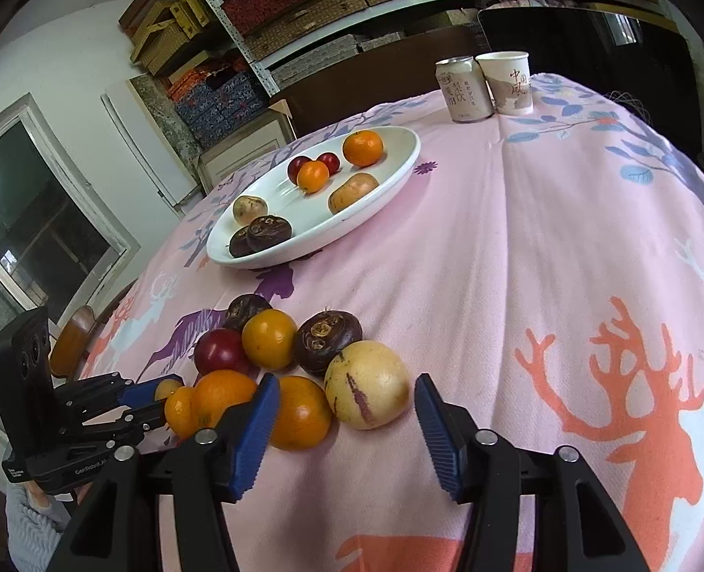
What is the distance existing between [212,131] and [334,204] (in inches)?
61.95

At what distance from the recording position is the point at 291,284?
237mm

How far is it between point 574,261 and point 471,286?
0.065 m

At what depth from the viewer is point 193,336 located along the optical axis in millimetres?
255

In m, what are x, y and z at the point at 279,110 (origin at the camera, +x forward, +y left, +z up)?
(1.089, 0.308, 0.763)

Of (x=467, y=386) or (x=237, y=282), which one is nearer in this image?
(x=467, y=386)

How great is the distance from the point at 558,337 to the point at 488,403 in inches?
1.84

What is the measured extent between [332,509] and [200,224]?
555mm

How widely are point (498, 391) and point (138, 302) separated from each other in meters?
0.487

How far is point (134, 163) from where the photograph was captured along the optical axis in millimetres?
1106

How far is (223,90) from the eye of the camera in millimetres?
1162

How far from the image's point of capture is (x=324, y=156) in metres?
0.340

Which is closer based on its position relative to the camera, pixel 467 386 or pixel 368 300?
pixel 467 386

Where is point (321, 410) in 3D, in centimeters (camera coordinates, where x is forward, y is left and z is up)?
(12.6, 1.4, -5.6)

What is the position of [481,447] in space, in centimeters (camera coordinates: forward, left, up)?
(6.5, -3.5, -4.3)

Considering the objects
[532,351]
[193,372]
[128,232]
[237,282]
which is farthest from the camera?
[128,232]

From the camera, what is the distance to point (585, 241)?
13.3 cm

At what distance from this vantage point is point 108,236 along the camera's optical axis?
1077 millimetres

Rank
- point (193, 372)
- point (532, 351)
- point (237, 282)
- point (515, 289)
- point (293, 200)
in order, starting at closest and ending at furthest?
point (532, 351)
point (515, 289)
point (193, 372)
point (237, 282)
point (293, 200)

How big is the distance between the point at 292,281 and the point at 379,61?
3.552 feet

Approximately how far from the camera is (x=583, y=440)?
77mm

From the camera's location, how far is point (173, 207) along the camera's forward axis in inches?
52.59

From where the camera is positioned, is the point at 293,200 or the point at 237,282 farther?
the point at 293,200
